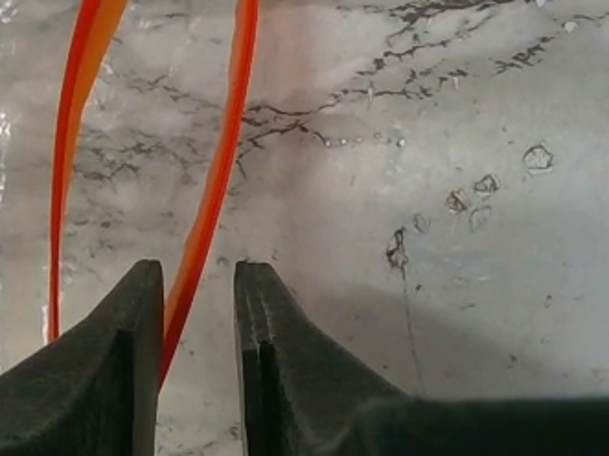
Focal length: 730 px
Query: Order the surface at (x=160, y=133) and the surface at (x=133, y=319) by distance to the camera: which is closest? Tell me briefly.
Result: The surface at (x=133, y=319) is nearer.
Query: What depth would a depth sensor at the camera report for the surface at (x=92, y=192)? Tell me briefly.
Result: 20.4 cm, roughly.
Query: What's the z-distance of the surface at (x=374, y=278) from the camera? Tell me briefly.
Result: It's roughly 17.0 cm from the lens.
